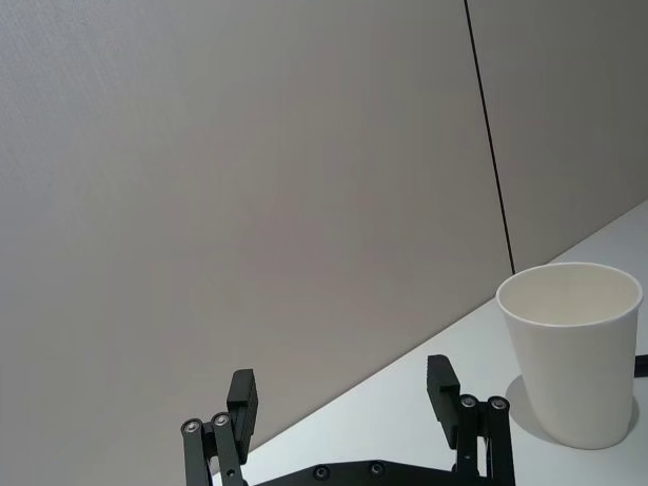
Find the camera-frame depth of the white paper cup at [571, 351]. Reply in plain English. The white paper cup at [571, 351] sits about 25.1 cm away.
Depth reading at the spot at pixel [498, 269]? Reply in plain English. About 51.2 cm from the camera.
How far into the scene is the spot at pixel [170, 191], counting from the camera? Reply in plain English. 32.8 cm, roughly.
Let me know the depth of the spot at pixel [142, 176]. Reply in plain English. The spot at pixel [142, 176] sits about 31.8 cm away.
